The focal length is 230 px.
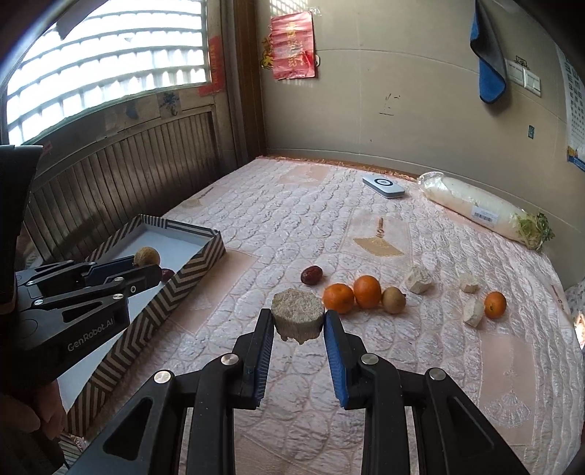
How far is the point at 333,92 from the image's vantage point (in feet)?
2.00

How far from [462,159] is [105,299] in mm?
900

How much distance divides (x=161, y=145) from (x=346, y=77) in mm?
615

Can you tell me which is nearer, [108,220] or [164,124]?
[108,220]

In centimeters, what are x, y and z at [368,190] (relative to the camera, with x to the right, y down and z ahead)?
(16.0, -15.0, 45.2)

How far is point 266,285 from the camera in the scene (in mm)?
262

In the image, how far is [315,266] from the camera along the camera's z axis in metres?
0.27

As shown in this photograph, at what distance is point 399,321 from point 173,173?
2.095ft

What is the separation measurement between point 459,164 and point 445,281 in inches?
23.90

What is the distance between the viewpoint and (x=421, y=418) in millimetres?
51

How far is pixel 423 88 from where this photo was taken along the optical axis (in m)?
0.47

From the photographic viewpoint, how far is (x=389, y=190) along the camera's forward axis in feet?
1.37

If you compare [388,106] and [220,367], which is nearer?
[220,367]

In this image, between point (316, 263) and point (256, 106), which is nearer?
point (316, 263)

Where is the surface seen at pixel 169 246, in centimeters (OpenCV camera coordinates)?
(-20.4, -2.2, 33.0)

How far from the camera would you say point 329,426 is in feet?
0.46

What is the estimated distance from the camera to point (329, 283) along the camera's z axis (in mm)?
259
